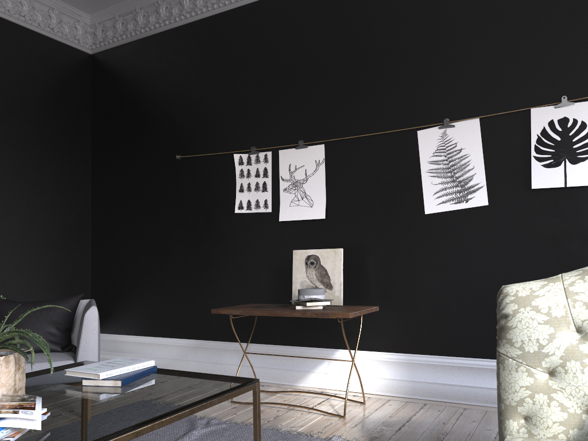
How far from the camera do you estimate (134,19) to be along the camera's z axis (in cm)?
553

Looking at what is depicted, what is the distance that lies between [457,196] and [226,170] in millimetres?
2179

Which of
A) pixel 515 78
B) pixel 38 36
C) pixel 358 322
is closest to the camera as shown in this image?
pixel 515 78

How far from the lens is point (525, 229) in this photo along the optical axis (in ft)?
11.7

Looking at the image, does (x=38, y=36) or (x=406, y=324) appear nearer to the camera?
(x=406, y=324)

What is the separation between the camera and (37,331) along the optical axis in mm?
3495

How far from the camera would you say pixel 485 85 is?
3.75m

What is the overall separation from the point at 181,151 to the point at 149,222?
2.70 feet

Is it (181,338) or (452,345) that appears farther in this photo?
(181,338)

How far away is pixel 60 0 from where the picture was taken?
543 centimetres

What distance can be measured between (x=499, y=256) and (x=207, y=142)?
290 centimetres

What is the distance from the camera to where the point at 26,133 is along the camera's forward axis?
5150 mm

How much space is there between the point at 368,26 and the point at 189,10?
1.96 meters

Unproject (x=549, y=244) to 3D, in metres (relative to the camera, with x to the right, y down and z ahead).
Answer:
(1.76, 0.10, 3.50)

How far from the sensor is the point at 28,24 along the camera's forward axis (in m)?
5.21

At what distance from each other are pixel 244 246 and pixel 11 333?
10.0 ft

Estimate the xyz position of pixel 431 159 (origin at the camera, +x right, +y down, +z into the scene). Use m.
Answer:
(1.06, -0.55, 3.92)

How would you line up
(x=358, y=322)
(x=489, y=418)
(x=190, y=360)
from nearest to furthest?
(x=489, y=418) < (x=358, y=322) < (x=190, y=360)

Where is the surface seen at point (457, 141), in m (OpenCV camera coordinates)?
(1.23, -0.67, 3.83)

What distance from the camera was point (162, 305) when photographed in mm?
5202

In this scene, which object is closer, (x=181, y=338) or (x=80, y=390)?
(x=80, y=390)

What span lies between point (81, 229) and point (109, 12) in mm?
2421

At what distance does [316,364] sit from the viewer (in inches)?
170
